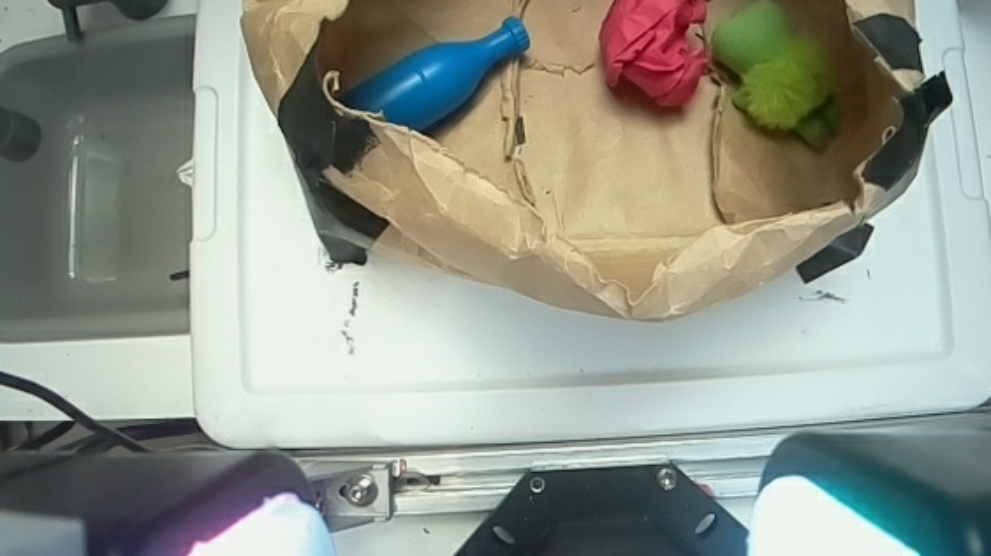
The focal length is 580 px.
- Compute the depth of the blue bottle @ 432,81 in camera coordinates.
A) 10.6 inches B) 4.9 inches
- A
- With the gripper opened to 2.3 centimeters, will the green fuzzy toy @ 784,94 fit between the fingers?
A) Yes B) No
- B
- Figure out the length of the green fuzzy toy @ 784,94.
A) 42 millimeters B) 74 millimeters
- B
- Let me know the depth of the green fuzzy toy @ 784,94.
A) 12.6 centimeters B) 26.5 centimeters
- B
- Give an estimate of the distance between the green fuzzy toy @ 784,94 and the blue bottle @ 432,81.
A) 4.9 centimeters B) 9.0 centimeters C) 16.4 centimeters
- C
